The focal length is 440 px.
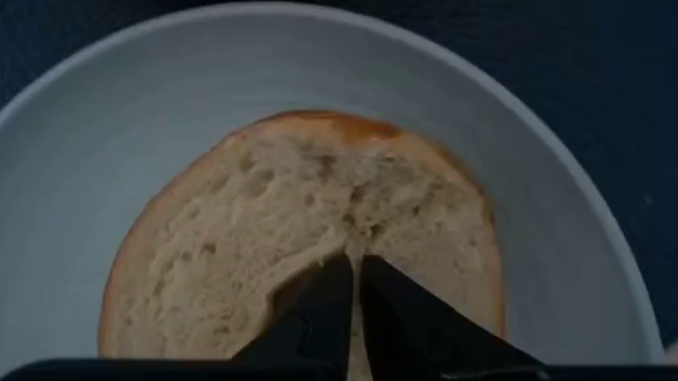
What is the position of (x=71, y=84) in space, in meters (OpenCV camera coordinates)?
(-0.075, -0.030, 0.120)

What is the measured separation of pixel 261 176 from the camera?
0.122 m

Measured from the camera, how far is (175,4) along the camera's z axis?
0.138m

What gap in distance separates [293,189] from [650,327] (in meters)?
0.101

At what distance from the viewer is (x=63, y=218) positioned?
0.432 feet

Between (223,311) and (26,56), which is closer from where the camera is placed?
(223,311)

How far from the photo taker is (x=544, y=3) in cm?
13.3

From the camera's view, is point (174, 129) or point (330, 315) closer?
point (330, 315)

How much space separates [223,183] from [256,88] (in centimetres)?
3.0

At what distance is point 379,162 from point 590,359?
0.256ft

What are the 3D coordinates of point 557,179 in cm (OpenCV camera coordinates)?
(5.6, -0.3, 11.5)

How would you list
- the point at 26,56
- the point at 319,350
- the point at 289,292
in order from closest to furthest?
1. the point at 319,350
2. the point at 289,292
3. the point at 26,56

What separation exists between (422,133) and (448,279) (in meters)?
0.041

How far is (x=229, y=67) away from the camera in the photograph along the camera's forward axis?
0.125 m

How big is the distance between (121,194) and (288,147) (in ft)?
0.187

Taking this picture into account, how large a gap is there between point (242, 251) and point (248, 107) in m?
0.043

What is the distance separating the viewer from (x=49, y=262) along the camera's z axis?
0.430 ft

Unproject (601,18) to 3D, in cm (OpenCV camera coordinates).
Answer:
(7.6, -5.0, 13.1)

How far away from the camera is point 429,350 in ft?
0.208

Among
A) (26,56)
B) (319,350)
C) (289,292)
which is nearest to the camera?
(319,350)

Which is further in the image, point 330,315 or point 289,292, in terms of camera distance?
point 289,292

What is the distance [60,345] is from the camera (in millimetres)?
131

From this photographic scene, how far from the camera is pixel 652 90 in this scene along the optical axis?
0.127 metres
